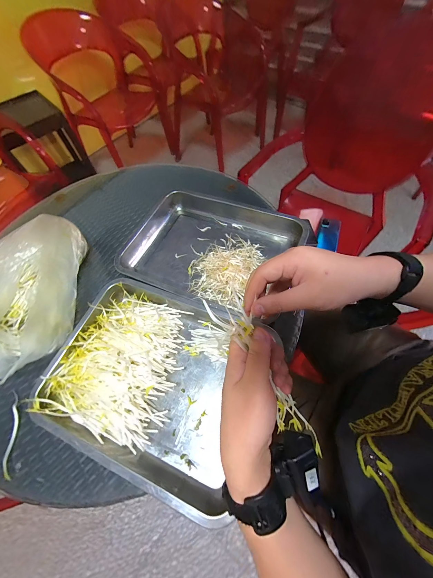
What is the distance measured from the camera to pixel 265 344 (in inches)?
9.27

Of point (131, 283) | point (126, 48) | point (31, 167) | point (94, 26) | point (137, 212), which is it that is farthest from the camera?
point (31, 167)

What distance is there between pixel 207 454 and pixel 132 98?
1.99m

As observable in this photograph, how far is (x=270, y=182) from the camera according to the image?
1.58 meters

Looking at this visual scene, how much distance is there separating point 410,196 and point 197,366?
1.80 m

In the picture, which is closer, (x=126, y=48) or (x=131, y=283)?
(x=131, y=283)

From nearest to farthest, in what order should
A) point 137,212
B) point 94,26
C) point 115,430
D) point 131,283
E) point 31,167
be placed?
point 115,430
point 131,283
point 137,212
point 94,26
point 31,167

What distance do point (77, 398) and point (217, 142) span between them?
4.692 ft

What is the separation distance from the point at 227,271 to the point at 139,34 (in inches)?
87.72

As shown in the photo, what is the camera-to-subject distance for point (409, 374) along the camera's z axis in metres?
0.30

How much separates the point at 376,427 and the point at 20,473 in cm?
50.7

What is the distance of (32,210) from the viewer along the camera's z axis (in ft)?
2.04

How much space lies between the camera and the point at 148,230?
0.53 metres

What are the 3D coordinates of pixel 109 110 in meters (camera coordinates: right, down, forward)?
(-0.704, -1.178, 1.502)

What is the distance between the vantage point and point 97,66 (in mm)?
1382

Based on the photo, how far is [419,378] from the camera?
11.22 inches

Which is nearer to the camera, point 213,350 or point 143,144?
point 213,350

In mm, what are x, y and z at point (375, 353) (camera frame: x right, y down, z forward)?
(320, 130, 459)

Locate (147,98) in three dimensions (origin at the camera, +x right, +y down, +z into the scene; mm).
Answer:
(-478, -1312, 1569)

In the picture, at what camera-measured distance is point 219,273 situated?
449mm

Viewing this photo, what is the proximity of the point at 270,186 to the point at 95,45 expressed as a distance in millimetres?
1309

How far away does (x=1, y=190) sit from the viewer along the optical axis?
4.064 feet

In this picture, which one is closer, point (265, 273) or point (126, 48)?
point (265, 273)
